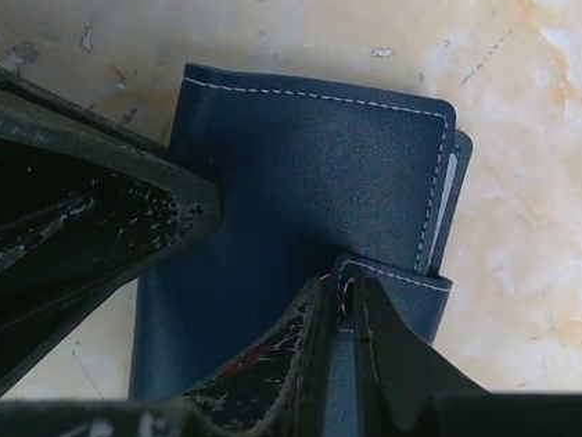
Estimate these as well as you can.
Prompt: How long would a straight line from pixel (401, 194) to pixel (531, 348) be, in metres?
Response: 0.085 metres

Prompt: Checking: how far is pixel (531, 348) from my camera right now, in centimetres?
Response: 19.6 centimetres

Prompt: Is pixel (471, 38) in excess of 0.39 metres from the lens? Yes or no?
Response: No

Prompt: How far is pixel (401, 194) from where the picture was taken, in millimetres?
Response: 152 millimetres

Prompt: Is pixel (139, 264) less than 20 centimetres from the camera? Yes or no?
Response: Yes

